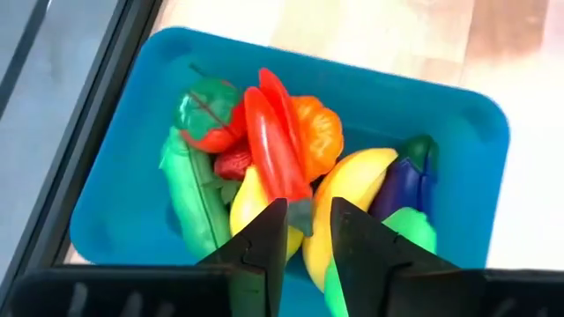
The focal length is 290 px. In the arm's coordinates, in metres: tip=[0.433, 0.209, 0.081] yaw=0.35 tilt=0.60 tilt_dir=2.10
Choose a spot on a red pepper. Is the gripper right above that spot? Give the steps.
Red pepper: pixel (269, 140)
Going straight down, the gripper lands at: (313, 215)
Error right in the picture ≈ -0.019 m
Error up in the picture ≈ 0.035 m
Picture right, in the arm's axes = (cos(yaw), sin(yaw)) = (cos(0.35), sin(0.35)) = (0.939, 0.343)
Picture up, in the arm's axes = (-sin(yaw), cos(yaw)) = (-0.343, 0.939)
Move = error right × picture right + error up × picture up = -0.019 × (0.939, 0.343) + 0.035 × (-0.343, 0.939) = (-0.030, 0.026) m
Target = tip + move = (0.433, 0.209) + (-0.030, 0.026) = (0.403, 0.235) m
Length of the move = √((-0.030)² + 0.026²) = 0.040 m
Lined up (within 0.02 m)? 0.040 ≥ 0.02, so no
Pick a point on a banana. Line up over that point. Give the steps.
Banana: pixel (352, 190)
Going straight down, the gripper lands at: (313, 215)
Error right in the picture ≈ 0.020 m
Error up in the picture ≈ 0.013 m
Picture right, in the arm's axes = (cos(yaw), sin(yaw)) = (cos(0.35), sin(0.35)) = (0.939, 0.343)
Picture up, in the arm's axes = (-sin(yaw), cos(yaw)) = (-0.343, 0.939)
Move = error right × picture right + error up × picture up = 0.020 × (0.939, 0.343) + 0.013 × (-0.343, 0.939) = (0.014, 0.019) m
Target = tip + move = (0.433, 0.209) + (0.014, 0.019) = (0.447, 0.228) m
Length of the move = √(0.014² + 0.019²) = 0.024 m
Lined up before moving (within 0.02 m)? 0.024 ≥ 0.02, so no
